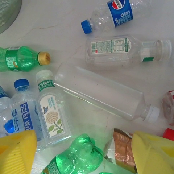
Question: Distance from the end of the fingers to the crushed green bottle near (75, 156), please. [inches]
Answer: 6.7 inches.

